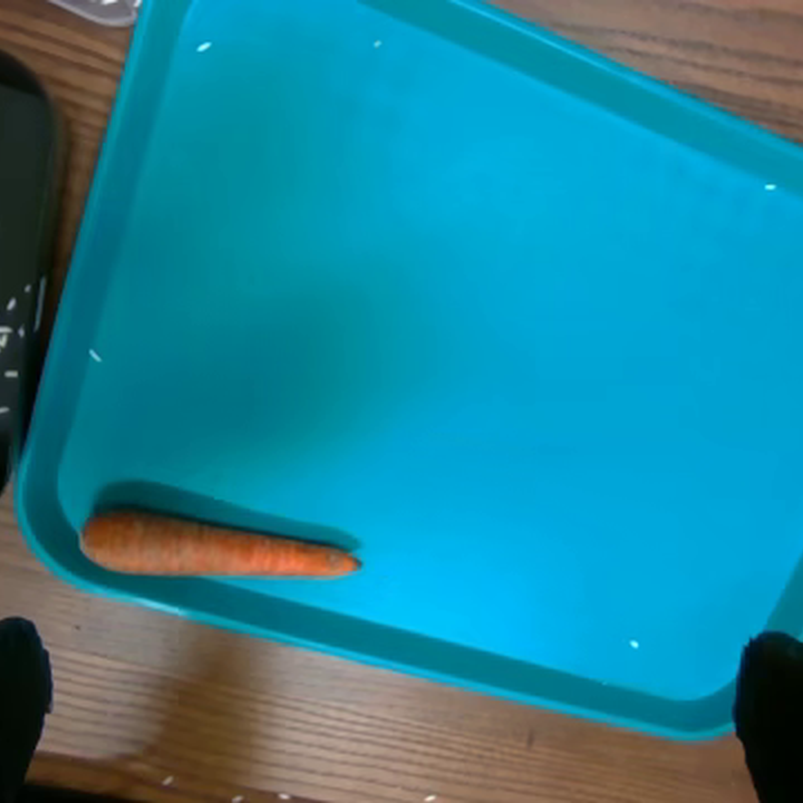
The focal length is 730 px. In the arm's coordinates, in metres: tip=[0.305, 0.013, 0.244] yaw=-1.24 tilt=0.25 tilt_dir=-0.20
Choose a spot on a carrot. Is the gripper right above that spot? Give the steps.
Carrot: pixel (137, 543)
Spot straight below the gripper: (324, 346)
Offset right in the image ≈ -0.087 m
Offset up in the image ≈ -0.087 m
Image right, in the arm's axes = (cos(yaw), sin(yaw)) = (cos(-1.24), sin(-1.24)) = (0.325, -0.946)
Image up, in the arm's axes = (-sin(yaw), cos(yaw)) = (0.946, 0.325)
Move = offset right · image right + offset up · image up = -0.087 · (0.325, -0.946) + (-0.087) · (0.946, 0.325) = (-0.111, 0.054) m
Goal = tip + move = (0.305, 0.013) + (-0.111, 0.054) = (0.194, 0.067) m
Length of the move = √((-0.111)² + 0.054²) = 0.123 m
Lined up (within 0.02 m)? 0.123 ≥ 0.02, so no
